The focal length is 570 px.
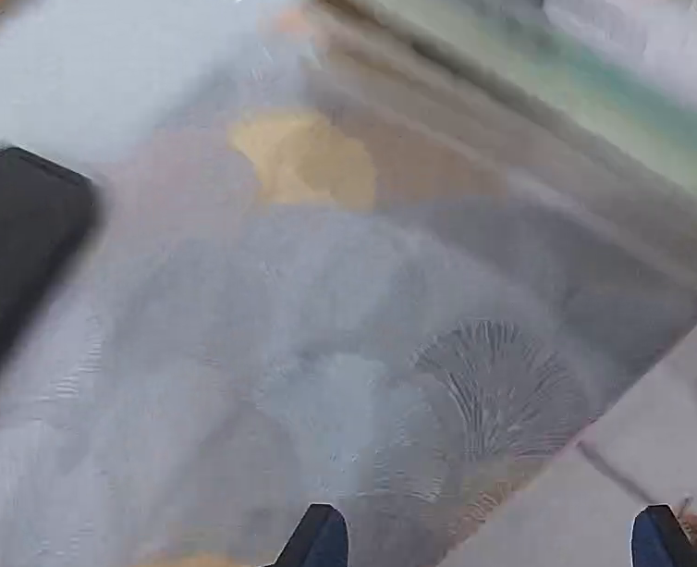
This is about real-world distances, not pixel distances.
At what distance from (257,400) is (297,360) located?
0.02 metres

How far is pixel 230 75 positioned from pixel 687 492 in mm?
233

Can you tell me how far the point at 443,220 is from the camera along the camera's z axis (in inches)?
7.57

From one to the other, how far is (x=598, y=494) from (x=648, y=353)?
2.15 inches

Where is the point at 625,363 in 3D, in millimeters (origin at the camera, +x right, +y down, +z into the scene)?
(91, 25, 172)

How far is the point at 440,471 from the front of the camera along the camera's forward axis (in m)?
0.15

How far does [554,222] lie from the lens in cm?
19.6

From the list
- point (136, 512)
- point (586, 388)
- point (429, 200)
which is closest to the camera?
point (136, 512)

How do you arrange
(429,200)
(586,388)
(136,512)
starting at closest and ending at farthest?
(136,512), (586,388), (429,200)

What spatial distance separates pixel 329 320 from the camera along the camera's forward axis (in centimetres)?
17.2

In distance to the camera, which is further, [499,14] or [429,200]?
[429,200]

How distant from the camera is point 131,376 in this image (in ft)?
0.52

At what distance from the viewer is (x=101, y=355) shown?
162 millimetres

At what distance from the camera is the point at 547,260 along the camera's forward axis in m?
0.19

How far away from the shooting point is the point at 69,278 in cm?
17.4

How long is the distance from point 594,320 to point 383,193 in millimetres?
85

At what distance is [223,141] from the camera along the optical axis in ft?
0.67

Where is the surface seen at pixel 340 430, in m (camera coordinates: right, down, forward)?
(-0.003, 0.041, 0.156)

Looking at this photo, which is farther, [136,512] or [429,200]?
[429,200]

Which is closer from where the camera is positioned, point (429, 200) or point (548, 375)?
point (548, 375)

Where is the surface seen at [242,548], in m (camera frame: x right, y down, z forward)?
(-0.031, 0.068, 0.139)

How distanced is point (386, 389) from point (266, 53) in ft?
0.51

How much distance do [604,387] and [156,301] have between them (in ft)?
0.47
